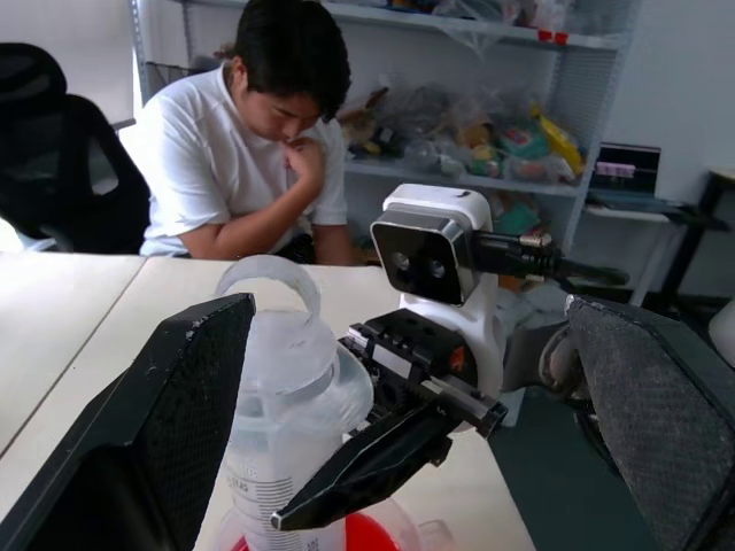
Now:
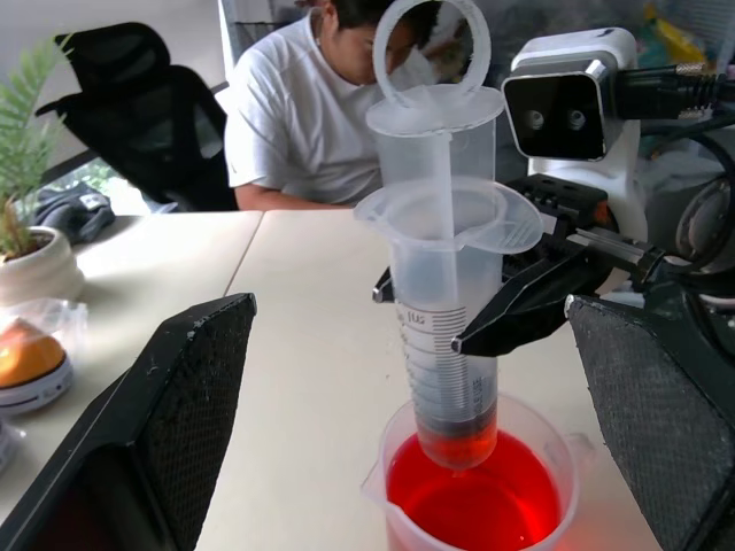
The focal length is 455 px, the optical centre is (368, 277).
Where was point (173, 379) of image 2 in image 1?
on the gripper
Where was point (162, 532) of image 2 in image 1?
on the gripper
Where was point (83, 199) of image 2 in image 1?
out of view
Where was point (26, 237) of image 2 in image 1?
out of view
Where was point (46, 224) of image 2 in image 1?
out of view
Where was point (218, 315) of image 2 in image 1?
on the gripper
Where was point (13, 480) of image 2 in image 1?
out of view
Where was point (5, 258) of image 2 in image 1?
out of view
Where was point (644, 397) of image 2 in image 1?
on the gripper
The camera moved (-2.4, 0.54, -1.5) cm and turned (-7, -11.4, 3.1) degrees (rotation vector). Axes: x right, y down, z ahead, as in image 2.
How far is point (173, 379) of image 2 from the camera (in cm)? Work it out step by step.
In image 1: it moves with the camera, so can't triangulate
Estimated depth ≈ 6.5 cm
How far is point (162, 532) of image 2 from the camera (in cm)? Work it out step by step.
In image 1: it moves with the camera, so can't triangulate
Estimated depth ≈ 6.3 cm
